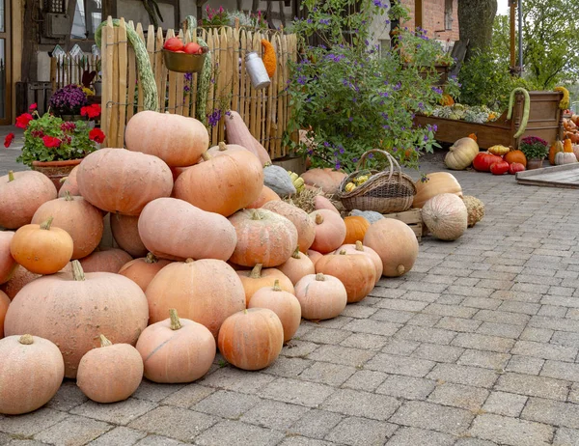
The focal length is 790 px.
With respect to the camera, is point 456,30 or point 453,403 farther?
point 456,30

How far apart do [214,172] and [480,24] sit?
491 inches

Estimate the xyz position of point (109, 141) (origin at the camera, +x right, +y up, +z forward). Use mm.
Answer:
(-1288, 584, 5645)

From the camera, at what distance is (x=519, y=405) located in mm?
3389

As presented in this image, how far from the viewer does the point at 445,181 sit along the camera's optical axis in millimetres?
7570

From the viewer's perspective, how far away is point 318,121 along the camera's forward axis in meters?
8.01

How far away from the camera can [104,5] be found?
13641mm

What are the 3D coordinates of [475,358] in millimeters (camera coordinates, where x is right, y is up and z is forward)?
(939, -686, 3988)

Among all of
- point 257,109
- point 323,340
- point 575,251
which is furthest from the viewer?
point 257,109

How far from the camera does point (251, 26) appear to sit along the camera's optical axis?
29.4 feet

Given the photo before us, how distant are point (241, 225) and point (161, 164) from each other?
1.95 ft

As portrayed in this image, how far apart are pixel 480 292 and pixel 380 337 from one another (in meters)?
1.22

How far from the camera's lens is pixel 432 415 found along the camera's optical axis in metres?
3.29

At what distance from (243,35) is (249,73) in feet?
1.27

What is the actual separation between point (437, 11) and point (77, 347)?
19424 millimetres

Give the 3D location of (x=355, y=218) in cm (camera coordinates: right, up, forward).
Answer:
(51, 3, 614)

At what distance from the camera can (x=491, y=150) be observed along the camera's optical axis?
12.1 meters

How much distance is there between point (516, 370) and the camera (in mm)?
3828

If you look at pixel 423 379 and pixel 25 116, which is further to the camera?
pixel 25 116

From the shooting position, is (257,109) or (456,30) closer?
(257,109)

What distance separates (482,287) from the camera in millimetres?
5391

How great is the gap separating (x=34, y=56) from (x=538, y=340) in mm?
11915

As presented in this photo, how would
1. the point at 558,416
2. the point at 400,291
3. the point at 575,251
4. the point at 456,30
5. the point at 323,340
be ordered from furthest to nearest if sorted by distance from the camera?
1. the point at 456,30
2. the point at 575,251
3. the point at 400,291
4. the point at 323,340
5. the point at 558,416
